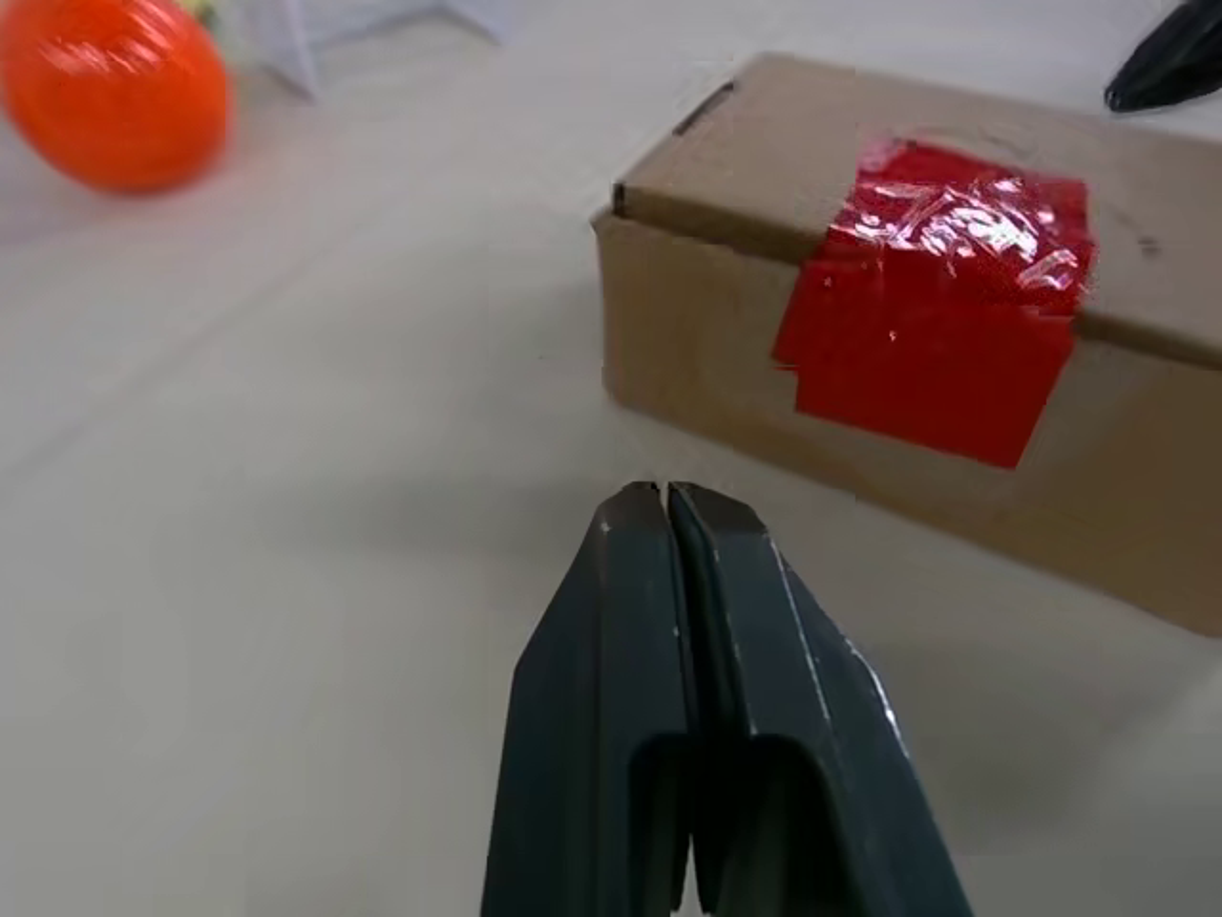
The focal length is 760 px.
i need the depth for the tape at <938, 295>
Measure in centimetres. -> 13.3 centimetres.
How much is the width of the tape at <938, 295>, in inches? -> 1.8 inches.
